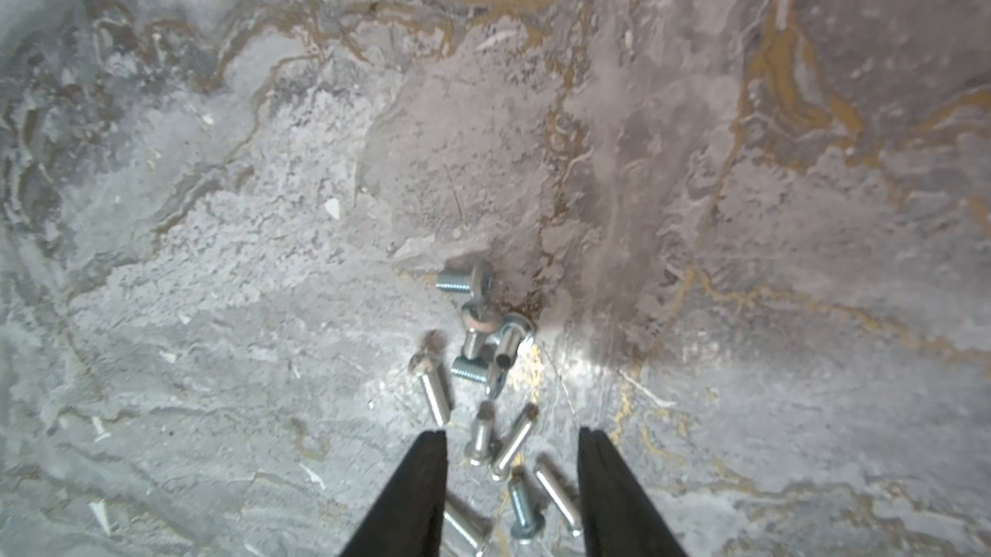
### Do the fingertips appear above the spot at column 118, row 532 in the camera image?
Yes.

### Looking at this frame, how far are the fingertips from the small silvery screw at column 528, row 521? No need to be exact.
That's about 6 centimeters.

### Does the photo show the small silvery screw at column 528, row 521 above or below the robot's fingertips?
In the photo, the small silvery screw at column 528, row 521 is below the robot's fingertips.

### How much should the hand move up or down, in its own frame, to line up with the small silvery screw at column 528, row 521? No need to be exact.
Move 6 centimeters down.

